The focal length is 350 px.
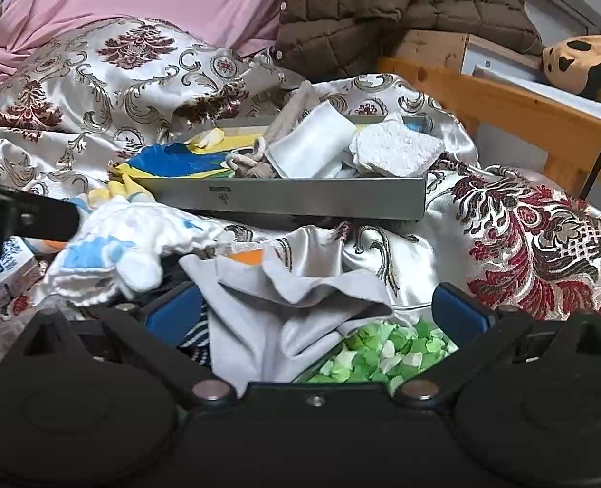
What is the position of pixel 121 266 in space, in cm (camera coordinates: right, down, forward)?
(-11.9, 1.8, 21.6)

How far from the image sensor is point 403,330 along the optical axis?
198mm

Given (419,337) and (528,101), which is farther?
(528,101)

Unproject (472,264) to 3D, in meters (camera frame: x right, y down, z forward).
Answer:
(0.137, 0.019, 0.261)

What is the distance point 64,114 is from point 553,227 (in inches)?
27.68

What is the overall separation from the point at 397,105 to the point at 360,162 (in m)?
0.239

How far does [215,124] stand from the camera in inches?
22.78

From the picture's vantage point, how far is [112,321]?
82 millimetres

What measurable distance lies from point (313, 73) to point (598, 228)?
0.684 meters

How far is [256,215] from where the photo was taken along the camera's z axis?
1.175 ft

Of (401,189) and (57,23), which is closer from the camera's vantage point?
(401,189)

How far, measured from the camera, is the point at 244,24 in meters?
0.921

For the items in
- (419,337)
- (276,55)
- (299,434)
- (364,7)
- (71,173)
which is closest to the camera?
(299,434)

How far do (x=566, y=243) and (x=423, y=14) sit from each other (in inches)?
22.85

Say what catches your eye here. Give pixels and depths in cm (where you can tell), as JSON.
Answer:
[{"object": "plush toy", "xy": [582, 58], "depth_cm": 35.8}, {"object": "dark striped cloth", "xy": [197, 339]}, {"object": "wooden bed rail", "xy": [558, 125], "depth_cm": 29.4}, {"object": "folded white cloth", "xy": [311, 144], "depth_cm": 33.6}, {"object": "crumpled grey cloth", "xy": [283, 296]}, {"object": "grey tray", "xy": [311, 201], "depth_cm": 32.3}]

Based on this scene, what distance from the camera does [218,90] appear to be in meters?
0.582

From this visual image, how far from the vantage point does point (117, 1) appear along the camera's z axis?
0.747 meters

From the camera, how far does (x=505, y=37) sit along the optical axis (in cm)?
56.5
